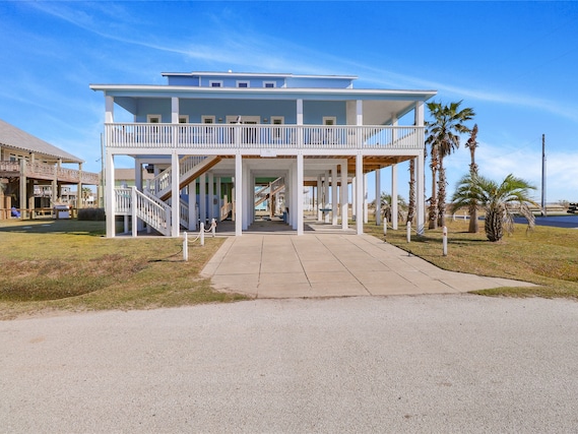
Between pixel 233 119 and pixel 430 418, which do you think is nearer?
pixel 430 418

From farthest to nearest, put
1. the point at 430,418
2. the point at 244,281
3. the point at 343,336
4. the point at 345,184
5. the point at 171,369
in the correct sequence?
the point at 345,184 > the point at 244,281 > the point at 343,336 > the point at 171,369 > the point at 430,418

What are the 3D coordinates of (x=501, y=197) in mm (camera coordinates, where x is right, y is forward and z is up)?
(8118, 14357, 742)

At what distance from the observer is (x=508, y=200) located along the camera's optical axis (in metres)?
14.3

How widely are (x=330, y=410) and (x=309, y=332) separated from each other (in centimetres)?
195

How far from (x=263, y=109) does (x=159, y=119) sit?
18.7 feet

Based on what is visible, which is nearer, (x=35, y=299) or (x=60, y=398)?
(x=60, y=398)

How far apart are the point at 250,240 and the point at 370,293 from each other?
28.2 ft

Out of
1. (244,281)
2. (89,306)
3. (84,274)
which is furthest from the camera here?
(84,274)

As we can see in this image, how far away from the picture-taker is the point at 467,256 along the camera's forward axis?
38.0 ft

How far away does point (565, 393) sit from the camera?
3.40 meters

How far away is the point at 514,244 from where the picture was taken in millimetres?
14597

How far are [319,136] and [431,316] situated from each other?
41.6 feet

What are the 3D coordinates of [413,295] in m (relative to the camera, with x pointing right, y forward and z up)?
(2.40, 7.21, -1.50)

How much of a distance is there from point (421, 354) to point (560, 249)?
1257 cm

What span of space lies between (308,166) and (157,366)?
18.5 m

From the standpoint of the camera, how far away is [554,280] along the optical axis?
8.89 m

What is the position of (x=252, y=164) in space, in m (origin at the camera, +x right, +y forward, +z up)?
(-2.02, 20.85, 2.93)

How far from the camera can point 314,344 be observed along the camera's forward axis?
4695 mm

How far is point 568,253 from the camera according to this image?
41.8 feet

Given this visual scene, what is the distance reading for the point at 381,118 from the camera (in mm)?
22086

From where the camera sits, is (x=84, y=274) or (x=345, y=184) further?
(x=345, y=184)

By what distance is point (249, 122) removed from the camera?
2073cm
